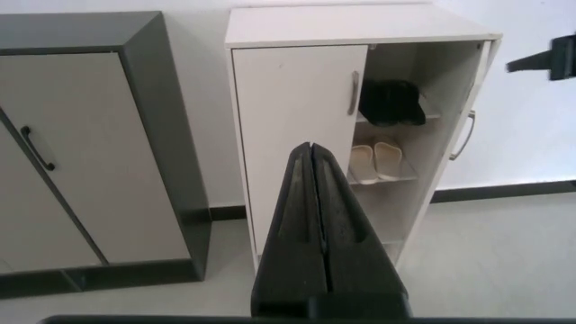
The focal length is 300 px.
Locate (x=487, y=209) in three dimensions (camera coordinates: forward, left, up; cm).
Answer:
(116.7, -80.7, -16.7)

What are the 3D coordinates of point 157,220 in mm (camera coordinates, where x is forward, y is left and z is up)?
(752, 329, -135)

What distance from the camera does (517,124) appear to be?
1.000m

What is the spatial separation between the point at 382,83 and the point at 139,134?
0.609 meters

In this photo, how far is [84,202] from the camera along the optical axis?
691 mm

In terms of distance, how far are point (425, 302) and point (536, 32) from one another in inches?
33.63

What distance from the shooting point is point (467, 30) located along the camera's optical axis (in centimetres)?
55.4

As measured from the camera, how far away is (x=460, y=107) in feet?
2.069

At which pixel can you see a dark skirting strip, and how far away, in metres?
(504, 191), 1.195 metres

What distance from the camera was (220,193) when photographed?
107.4 cm

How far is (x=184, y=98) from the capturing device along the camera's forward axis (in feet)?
2.742

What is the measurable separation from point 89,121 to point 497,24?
3.340 feet

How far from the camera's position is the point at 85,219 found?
0.727 metres

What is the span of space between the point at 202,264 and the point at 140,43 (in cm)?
66.5

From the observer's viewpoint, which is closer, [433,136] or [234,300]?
[433,136]

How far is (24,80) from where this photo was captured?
50.7 centimetres

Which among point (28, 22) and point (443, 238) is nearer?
point (28, 22)

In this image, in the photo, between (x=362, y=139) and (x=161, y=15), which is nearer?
(x=161, y=15)
